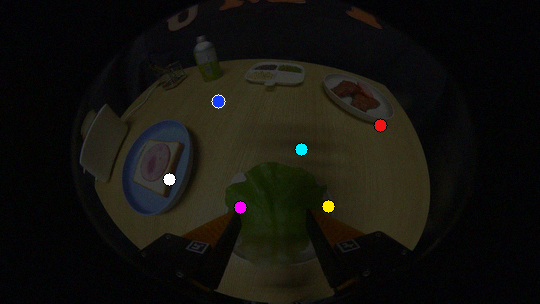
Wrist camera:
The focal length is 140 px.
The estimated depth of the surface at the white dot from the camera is 16.7 cm.
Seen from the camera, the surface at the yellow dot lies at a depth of 15.9 cm.
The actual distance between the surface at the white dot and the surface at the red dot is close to 42.5 cm.
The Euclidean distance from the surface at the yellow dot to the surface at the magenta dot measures 10.9 cm.
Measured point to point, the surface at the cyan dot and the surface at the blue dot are 23.1 cm apart.
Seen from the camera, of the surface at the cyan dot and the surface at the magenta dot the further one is the surface at the cyan dot.
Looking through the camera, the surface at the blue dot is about 28.2 cm away.
